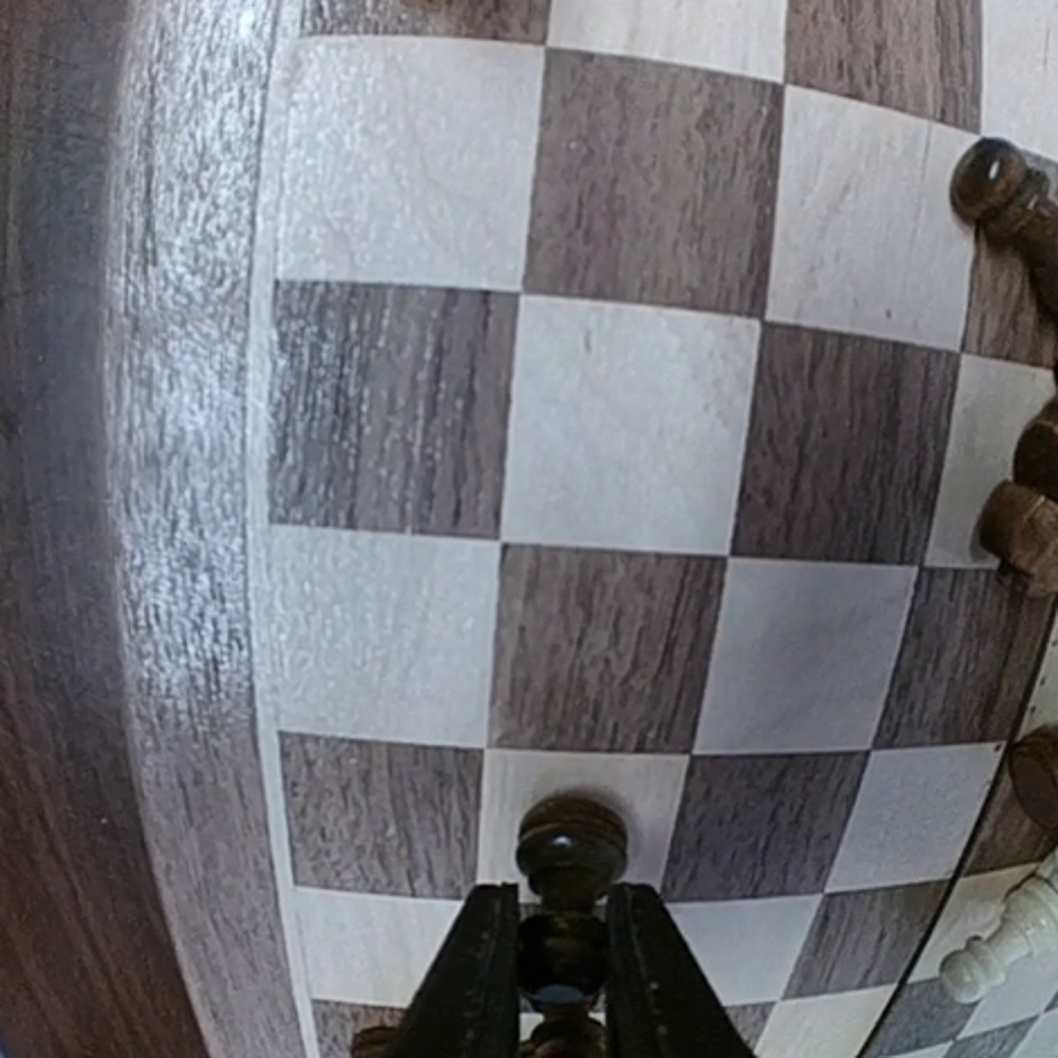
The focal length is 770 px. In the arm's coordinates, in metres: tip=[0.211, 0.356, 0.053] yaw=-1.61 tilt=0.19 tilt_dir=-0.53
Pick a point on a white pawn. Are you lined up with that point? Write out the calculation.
White pawn: pixel (1038, 924)
Where the gripper would land: (563, 921)
Error right in the image ≈ 0.091 m
Error up in the image ≈ -0.029 m
Image right, in the arm's axes = (cos(yaw), sin(yaw)) = (cos(-1.61), sin(-1.61)) = (-0.039, -0.999)
Image up, in the arm's axes = (-sin(yaw), cos(yaw)) = (0.999, -0.039)
Move = error right × image right + error up × image up = 0.091 × (-0.039, -0.999) + (-0.029) × (0.999, -0.039) = (-0.033, -0.090) m
Goal = tip + move = (0.211, 0.356) + (-0.033, -0.090) = (0.178, 0.266) m
Length of the move = √((-0.033)² + (-0.090)²) = 0.096 m
Lined up (within 0.02 m)? 0.096 ≥ 0.02, so no
